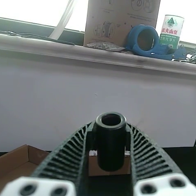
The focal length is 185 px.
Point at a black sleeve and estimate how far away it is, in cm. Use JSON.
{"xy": [110, 151], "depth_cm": 12.5}
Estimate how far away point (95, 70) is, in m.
0.474
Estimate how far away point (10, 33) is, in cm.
40.3
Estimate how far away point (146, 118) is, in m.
0.563
